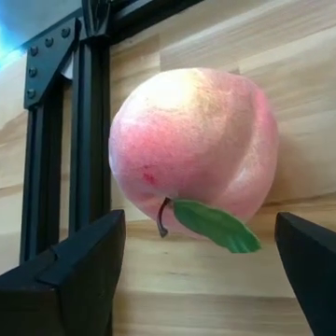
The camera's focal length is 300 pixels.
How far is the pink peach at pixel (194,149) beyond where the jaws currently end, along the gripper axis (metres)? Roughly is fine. 0.01 metres.
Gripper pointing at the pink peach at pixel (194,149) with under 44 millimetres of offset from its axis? Yes.
